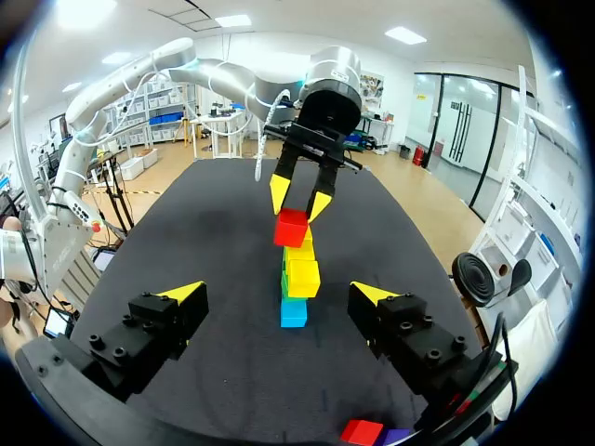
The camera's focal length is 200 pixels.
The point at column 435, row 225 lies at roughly 5.8 ft from the camera.
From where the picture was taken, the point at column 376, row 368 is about 0.6 ft away.
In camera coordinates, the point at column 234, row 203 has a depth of 1.5 ft.
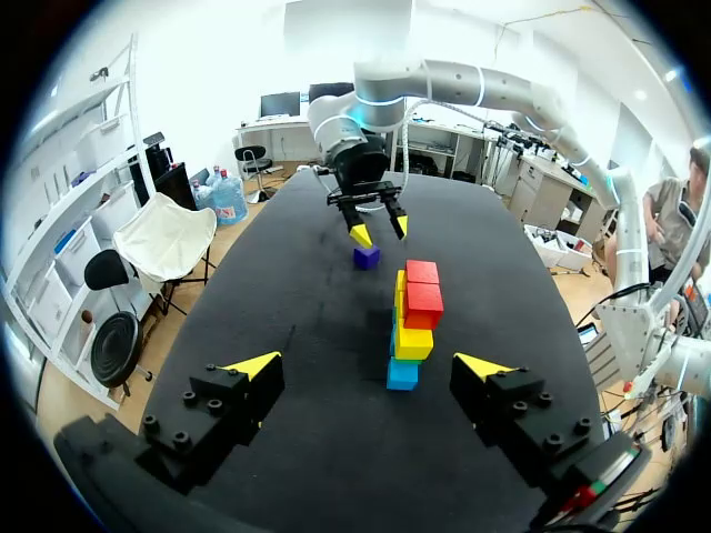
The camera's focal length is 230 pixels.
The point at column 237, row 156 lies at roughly 5.7 ft from the camera.
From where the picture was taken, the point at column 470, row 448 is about 0.6 ft away.
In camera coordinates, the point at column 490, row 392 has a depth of 0.2 ft.
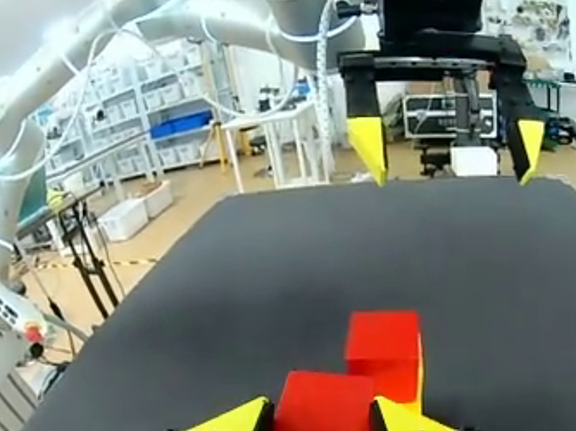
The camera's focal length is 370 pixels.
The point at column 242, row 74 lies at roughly 14.1 ft from the camera.
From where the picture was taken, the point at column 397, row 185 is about 2.0 ft away.
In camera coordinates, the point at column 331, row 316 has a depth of 1.1 ft.
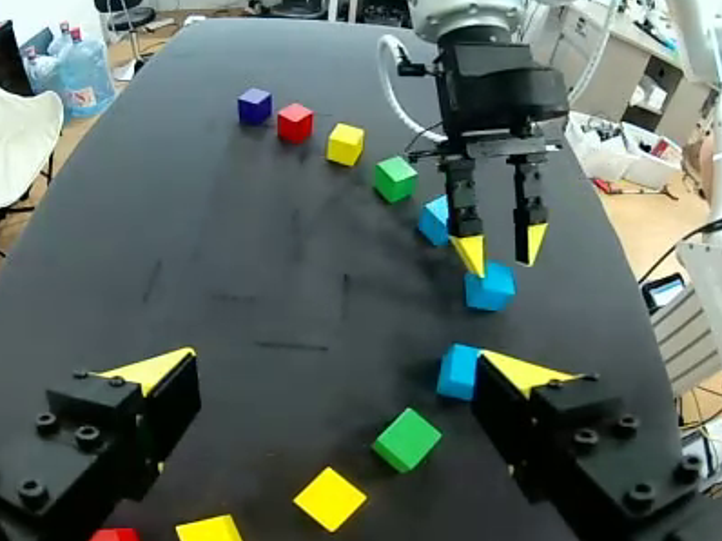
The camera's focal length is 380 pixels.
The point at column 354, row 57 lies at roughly 1.9 ft from the camera.
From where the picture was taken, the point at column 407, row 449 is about 0.7 ft away.
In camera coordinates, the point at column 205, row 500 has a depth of 0.7 ft.
